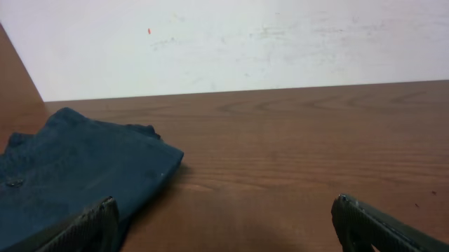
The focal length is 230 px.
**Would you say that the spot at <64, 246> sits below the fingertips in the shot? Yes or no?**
Yes

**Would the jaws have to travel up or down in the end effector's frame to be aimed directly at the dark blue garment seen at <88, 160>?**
down

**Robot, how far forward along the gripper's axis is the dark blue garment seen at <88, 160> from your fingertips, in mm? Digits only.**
168

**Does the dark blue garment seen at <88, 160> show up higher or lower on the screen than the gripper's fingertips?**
Higher

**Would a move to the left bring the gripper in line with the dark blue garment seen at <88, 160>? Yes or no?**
Yes

